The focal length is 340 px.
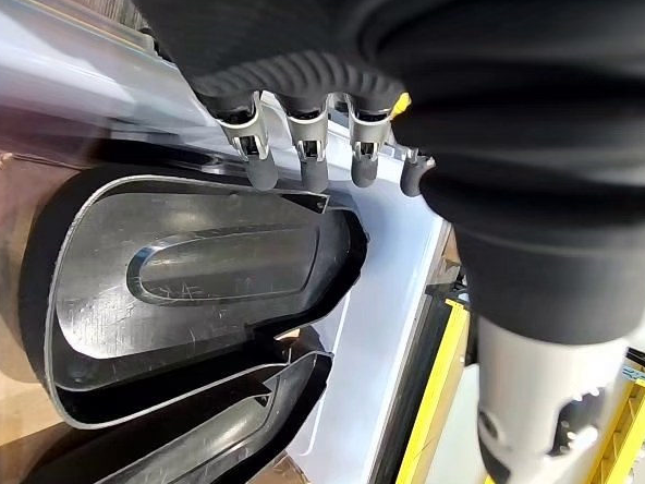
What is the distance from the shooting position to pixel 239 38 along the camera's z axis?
0.074 metres

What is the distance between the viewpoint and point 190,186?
0.235 m

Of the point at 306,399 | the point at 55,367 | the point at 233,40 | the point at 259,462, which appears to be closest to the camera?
the point at 233,40

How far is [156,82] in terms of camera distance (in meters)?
0.151

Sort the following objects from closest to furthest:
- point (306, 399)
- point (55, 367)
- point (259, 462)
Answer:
1. point (55, 367)
2. point (259, 462)
3. point (306, 399)

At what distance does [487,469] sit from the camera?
74mm

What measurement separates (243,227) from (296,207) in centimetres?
6.5

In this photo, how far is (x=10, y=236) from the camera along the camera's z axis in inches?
7.13

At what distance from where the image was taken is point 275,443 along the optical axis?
374 mm

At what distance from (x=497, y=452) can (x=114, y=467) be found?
9.18 inches

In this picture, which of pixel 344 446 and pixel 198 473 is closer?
pixel 198 473

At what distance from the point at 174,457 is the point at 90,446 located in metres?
0.083

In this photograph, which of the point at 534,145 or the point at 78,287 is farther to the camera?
the point at 78,287

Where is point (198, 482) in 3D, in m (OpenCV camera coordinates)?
(-0.114, 0.222, 0.307)

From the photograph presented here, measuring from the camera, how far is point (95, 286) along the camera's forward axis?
0.684ft

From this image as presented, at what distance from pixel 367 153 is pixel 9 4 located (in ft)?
0.453

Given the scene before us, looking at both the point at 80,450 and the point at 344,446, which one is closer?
the point at 80,450

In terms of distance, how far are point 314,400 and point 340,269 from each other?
163 mm

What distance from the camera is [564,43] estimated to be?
0.041 metres

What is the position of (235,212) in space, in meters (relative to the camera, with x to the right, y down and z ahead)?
(-0.069, -0.024, 0.276)

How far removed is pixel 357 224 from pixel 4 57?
0.316m

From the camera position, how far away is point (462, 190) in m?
0.060

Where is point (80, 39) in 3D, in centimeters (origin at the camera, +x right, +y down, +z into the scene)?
(-8.8, -7.3, 13.0)
